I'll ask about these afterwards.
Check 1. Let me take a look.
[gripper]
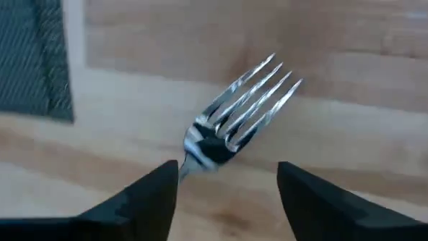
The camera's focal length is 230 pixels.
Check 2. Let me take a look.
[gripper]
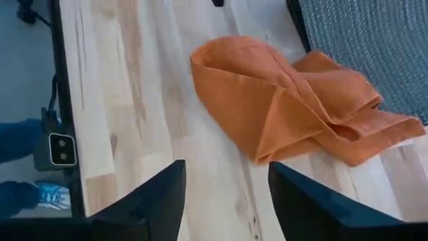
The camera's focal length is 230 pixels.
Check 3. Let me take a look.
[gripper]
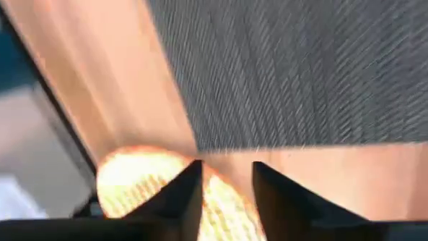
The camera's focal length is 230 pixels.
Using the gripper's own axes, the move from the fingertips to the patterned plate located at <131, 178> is 10 centimeters to the left, 9 centimeters down and 14 centimeters forward.
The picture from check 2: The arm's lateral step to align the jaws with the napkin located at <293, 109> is 8 centimeters to the right.
